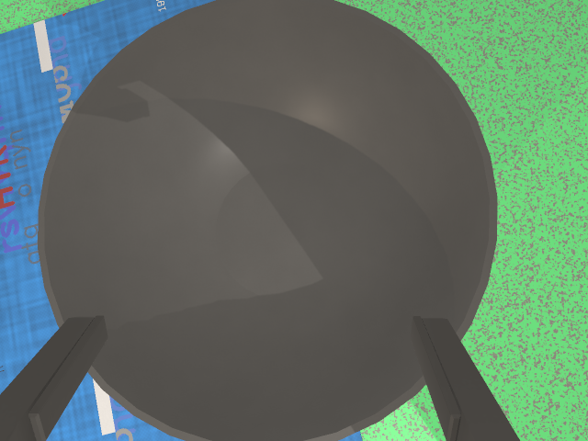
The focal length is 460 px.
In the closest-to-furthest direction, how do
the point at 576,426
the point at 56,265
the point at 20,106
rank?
the point at 56,265 < the point at 576,426 < the point at 20,106

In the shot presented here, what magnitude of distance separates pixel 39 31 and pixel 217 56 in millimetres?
157

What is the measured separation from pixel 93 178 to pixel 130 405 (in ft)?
0.354

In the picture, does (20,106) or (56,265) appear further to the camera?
(20,106)

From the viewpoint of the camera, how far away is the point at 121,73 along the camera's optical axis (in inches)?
8.45

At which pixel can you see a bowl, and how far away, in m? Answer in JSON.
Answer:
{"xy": [267, 219], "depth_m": 0.265}

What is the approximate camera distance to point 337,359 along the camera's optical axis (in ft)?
0.731

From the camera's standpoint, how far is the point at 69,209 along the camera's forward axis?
0.707 feet

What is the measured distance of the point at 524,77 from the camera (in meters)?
0.265

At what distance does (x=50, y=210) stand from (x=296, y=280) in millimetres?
126

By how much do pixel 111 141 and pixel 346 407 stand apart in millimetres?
166

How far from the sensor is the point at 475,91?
26.7 cm

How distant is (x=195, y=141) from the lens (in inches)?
10.21

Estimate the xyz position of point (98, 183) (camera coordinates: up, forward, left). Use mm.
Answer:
(18, 230, 96)

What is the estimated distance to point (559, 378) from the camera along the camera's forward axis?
23.8 centimetres

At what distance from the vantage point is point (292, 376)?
0.730 feet

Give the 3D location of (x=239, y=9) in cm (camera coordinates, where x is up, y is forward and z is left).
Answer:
(9.6, 21.0, 2.5)
